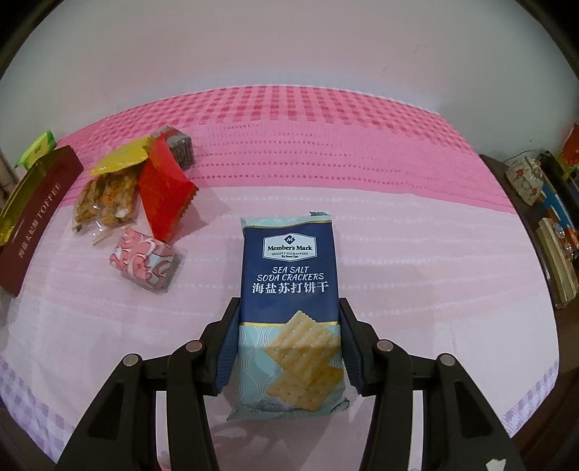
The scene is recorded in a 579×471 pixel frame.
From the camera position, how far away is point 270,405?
0.273 feet

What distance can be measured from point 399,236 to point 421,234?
2.6 cm

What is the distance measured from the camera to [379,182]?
0.21 meters

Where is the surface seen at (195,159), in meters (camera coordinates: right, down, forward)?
(-0.103, -0.096, 0.219)

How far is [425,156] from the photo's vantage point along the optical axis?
0.25 metres

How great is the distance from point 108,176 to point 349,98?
0.39 metres

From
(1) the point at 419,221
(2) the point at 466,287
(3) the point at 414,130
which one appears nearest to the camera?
(2) the point at 466,287

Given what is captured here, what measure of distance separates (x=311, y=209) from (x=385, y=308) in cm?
9.9

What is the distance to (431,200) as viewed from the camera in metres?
0.20

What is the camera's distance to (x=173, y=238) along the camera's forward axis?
0.16 meters

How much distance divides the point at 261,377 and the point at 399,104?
502 millimetres

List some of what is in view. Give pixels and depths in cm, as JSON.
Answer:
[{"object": "pink cloth", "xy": [398, 225], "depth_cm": 18.1}]

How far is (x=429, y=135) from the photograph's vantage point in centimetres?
29.0

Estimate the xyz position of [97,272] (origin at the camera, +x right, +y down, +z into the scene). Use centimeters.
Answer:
(-16.9, 2.3, 14.3)

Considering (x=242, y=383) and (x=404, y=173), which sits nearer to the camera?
(x=242, y=383)

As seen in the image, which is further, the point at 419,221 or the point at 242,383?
the point at 419,221

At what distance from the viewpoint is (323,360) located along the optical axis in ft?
0.30

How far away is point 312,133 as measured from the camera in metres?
0.25
